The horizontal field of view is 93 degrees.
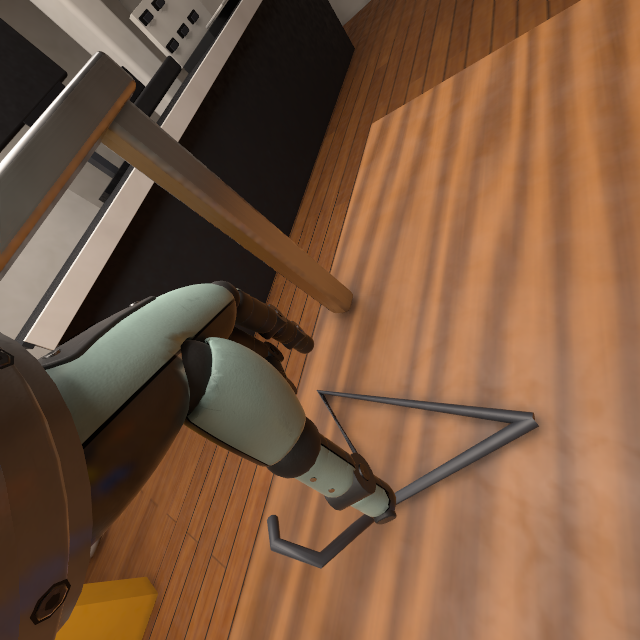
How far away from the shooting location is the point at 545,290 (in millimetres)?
293

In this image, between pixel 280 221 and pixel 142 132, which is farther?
pixel 280 221

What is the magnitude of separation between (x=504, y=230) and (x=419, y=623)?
385 mm

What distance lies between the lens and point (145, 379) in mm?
60

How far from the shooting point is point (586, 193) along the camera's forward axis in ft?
1.010

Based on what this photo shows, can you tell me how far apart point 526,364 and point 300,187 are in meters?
2.600

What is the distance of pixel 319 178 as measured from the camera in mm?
2546

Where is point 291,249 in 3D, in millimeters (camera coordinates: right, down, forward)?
(-34, -85, 368)

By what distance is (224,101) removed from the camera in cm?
208.1

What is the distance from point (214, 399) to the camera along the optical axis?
7.3 centimetres

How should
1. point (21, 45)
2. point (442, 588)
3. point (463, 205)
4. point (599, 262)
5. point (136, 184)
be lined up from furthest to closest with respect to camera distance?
1. point (21, 45)
2. point (136, 184)
3. point (463, 205)
4. point (599, 262)
5. point (442, 588)

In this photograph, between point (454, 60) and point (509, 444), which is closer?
point (509, 444)

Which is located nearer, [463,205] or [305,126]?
[463,205]

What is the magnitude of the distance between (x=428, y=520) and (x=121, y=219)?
176.3 cm

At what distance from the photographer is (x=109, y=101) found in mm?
229

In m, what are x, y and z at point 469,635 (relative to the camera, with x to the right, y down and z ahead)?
(0.110, 0.233, 0.225)

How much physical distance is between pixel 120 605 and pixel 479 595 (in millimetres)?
2074

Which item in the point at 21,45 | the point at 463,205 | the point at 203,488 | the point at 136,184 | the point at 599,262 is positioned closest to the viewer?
the point at 599,262

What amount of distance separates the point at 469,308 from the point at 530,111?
290 millimetres

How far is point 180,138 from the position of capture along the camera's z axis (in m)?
1.836

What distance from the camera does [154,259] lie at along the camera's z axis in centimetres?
168.2

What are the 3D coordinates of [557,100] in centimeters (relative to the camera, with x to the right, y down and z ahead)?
(29.6, -27.3, 37.9)

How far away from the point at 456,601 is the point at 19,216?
411mm
